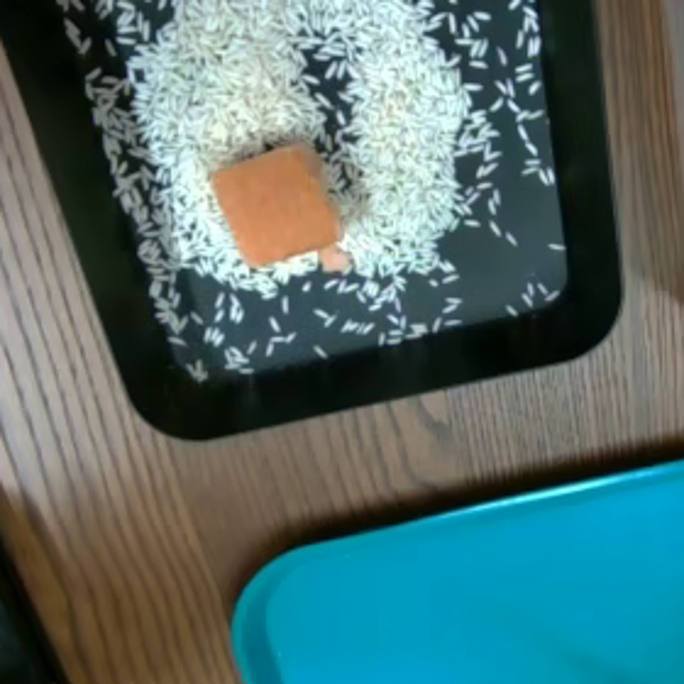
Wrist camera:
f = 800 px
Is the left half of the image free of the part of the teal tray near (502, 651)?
yes
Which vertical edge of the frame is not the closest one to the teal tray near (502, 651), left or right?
left
